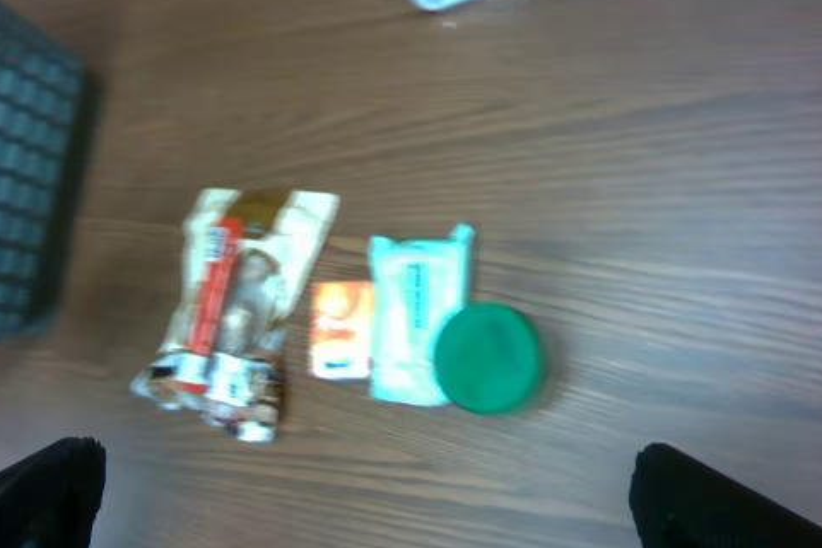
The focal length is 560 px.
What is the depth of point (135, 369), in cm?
56.9
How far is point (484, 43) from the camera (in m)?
0.457
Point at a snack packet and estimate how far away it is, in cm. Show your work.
Pixel: (255, 231)
Edge pixels: (202, 413), (262, 192)
Size in pixels = √((262 − 202)² + (413 − 192)²) = 229 px
True size ≈ 21.0 cm
Depth = focal length × true size / size in pixels = 560 × 21.0 / 229 = 51.4 cm
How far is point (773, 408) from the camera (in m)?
0.320
